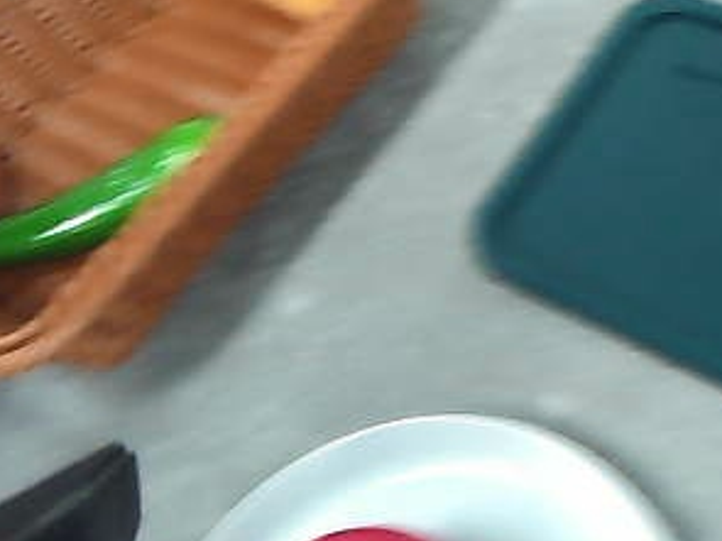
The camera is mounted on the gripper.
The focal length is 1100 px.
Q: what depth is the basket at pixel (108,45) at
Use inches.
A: Around 23.1 in.
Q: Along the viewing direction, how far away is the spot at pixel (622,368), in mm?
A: It's 396 mm away.
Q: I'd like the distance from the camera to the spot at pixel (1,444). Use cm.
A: Estimated at 48.6 cm.
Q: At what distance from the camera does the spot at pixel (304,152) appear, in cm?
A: Close to 51.3 cm.
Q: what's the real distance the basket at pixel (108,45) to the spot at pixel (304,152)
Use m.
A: I'd say 0.140 m.
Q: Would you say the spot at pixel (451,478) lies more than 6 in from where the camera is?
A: Yes
